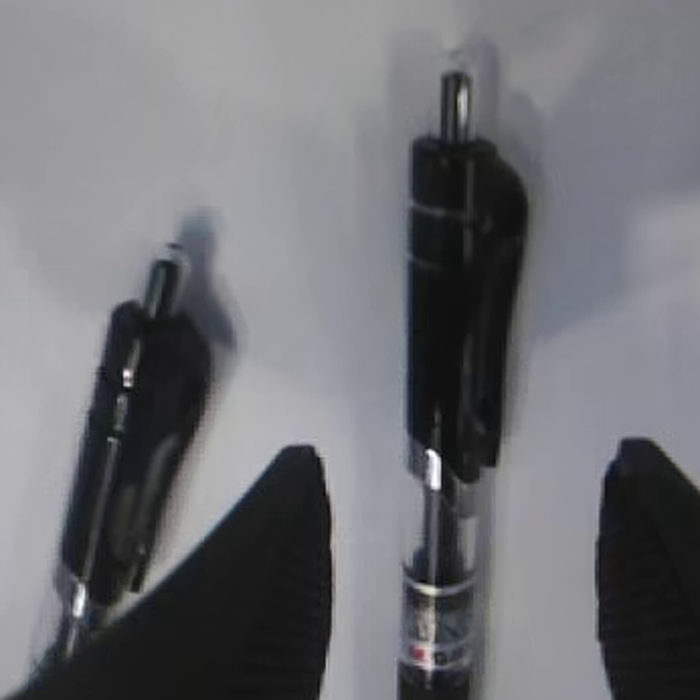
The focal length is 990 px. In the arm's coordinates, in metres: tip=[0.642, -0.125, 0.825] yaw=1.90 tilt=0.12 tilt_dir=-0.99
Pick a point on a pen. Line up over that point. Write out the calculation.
Pen: at (154, 363)
Going straight down, the gripper lands at: (473, 377)
Error right in the picture ≈ -0.046 m
Error up in the picture ≈ 0.000 m
Picture right, in the arm's axes = (cos(yaw), sin(yaw)) = (cos(1.90), sin(1.90)) = (-0.323, 0.946)
Picture up, in the arm's axes = (-sin(yaw), cos(yaw)) = (-0.946, -0.323)
Move = error right × picture right + error up × picture up = -0.046 × (-0.323, 0.946) + 0.000 × (-0.946, -0.323) = (0.015, -0.044) m
Goal = tip + move = (0.642, -0.125) + (0.015, -0.044) = (0.657, -0.169) m
Length of the move = √(0.015² + (-0.044)²) = 0.046 m
Already lined up (within 0.02 m)? 0.046 ≥ 0.02, so no
